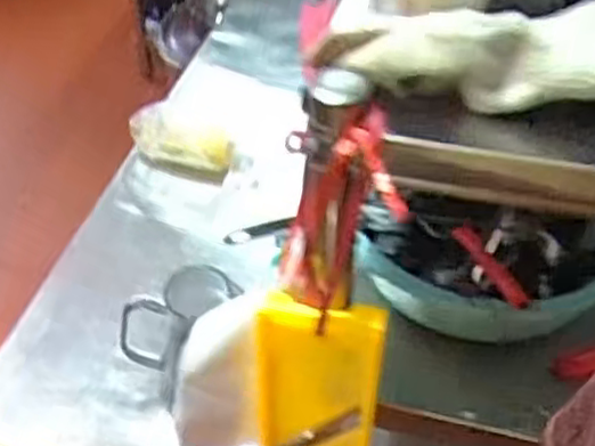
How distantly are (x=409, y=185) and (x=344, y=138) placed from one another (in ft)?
0.224

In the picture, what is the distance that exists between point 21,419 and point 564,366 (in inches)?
26.55

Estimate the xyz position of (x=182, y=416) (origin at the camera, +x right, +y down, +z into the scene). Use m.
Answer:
(-0.105, 0.179, 0.727)

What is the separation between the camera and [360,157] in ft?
1.722

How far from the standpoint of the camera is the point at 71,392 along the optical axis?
3.495 ft

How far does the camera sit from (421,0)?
0.584 metres

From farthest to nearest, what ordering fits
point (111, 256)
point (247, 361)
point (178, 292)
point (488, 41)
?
point (111, 256), point (178, 292), point (247, 361), point (488, 41)

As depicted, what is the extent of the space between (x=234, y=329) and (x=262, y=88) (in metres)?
1.169

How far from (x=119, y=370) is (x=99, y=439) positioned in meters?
0.114

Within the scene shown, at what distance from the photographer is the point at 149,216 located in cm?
133.8

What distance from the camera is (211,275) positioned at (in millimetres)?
957

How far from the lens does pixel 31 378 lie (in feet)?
3.511

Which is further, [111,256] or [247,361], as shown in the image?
[111,256]

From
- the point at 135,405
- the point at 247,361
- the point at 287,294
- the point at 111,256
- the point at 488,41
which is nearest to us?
the point at 488,41

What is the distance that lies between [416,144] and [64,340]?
75.3 centimetres

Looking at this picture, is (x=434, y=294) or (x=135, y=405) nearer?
(x=434, y=294)

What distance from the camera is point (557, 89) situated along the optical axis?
53.2 cm

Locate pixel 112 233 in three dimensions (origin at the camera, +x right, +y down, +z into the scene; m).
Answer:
(-0.301, 0.016, 1.290)

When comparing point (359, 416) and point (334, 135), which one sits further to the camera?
point (359, 416)

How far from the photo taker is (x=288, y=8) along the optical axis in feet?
6.840

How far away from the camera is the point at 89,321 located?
1.146 m

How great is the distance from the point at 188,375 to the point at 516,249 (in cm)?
33.7

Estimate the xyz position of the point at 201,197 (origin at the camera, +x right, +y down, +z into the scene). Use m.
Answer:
(-0.169, -0.044, 1.403)
